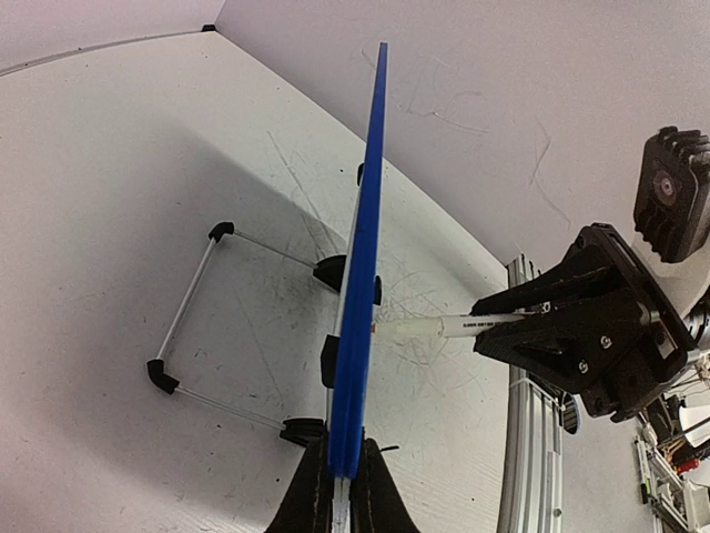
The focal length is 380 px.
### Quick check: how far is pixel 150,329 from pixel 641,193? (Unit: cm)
~30.1 cm.

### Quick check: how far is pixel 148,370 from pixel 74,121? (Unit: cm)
~26.7 cm.

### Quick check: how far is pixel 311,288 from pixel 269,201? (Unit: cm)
~10.8 cm.

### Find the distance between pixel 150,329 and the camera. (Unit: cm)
~23.8 cm.

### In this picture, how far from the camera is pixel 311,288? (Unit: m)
~0.354 m.

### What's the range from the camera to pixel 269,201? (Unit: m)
~0.392 m.

